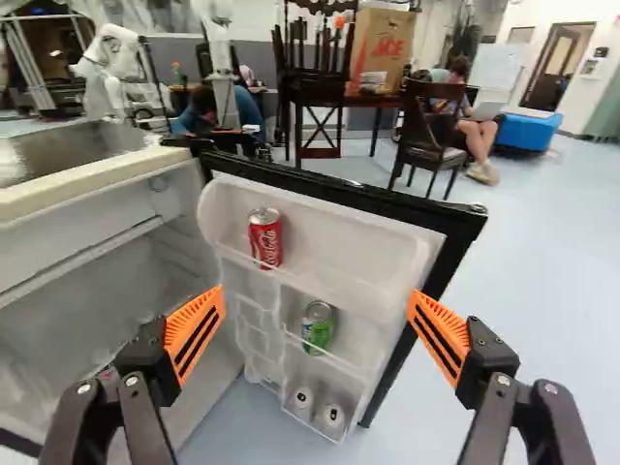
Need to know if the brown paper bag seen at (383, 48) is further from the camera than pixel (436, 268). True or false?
true
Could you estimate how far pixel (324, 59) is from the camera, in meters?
Roughly 1.90 meters from the viewpoint.
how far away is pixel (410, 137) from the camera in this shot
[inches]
About 73 inches from the camera.
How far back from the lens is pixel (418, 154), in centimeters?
181 centimeters from the camera.
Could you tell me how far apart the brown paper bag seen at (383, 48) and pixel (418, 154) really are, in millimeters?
Straight line: 1110 millimeters.
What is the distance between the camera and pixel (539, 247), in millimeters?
Roughly 1600 millimeters from the viewpoint.
